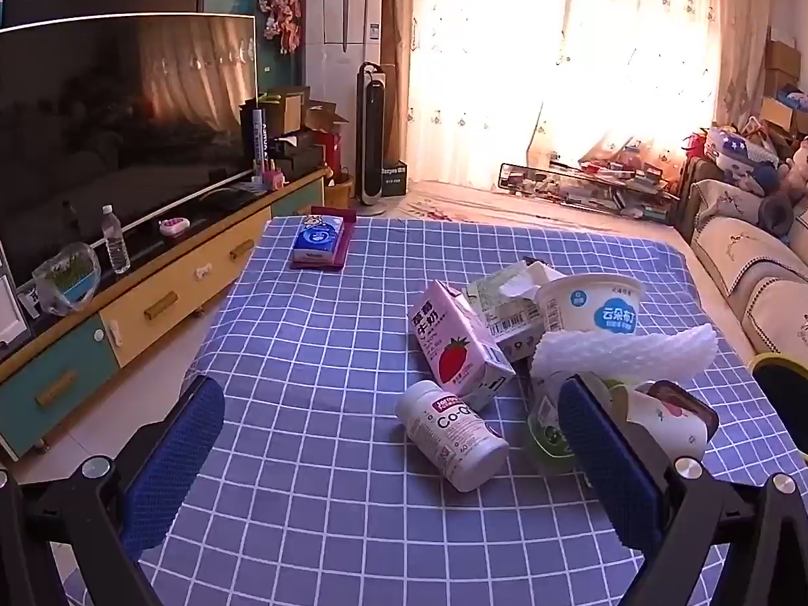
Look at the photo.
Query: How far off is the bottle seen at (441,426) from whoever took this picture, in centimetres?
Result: 26.4 centimetres.
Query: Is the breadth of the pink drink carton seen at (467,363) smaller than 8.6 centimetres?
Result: Yes.
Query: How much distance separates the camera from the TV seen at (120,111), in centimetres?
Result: 121.1 centimetres.
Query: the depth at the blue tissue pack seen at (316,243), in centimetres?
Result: 53.3 centimetres.
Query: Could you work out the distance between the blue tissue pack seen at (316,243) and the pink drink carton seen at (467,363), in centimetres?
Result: 29.1 centimetres.
